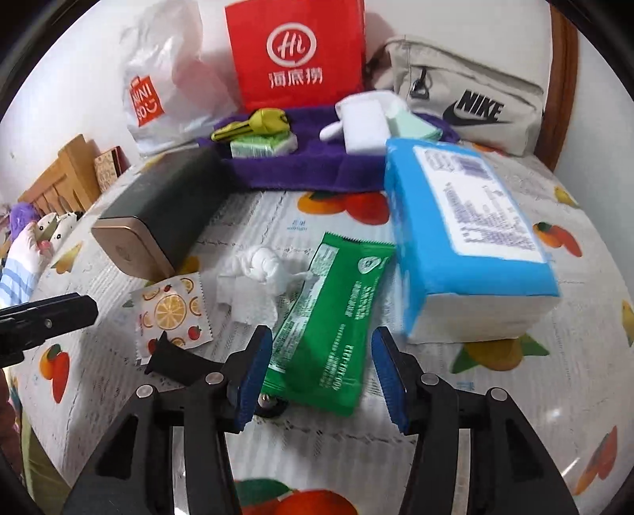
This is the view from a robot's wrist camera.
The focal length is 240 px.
Give your best guess for how wide the green wet-wipe packet is. (Unit: cm)
4.7
What depth would a depth sensor at the camera report for the blue tissue pack? (Unit: cm)
8.9
